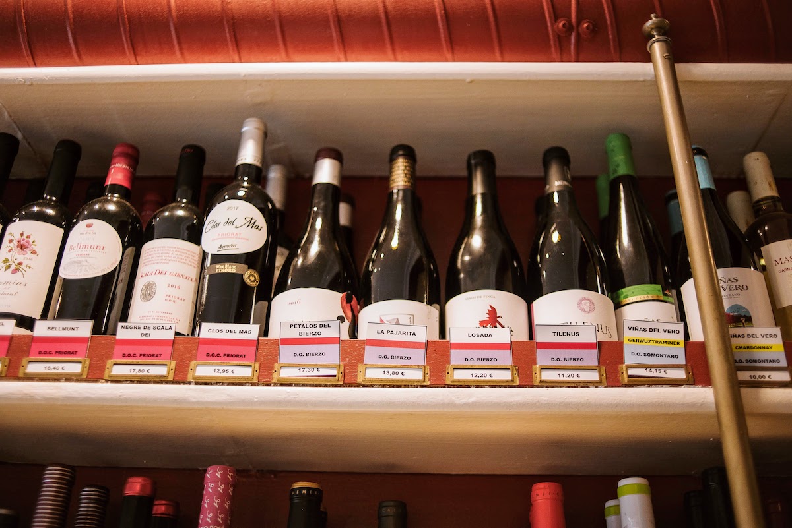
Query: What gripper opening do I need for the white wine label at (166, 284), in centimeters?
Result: 7.0
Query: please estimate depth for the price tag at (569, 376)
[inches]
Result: 40.7
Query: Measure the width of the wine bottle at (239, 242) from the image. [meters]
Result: 0.087
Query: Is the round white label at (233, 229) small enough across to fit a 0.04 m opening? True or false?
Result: false
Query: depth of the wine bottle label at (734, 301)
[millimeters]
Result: 1110
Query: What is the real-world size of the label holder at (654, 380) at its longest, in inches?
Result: 2.9
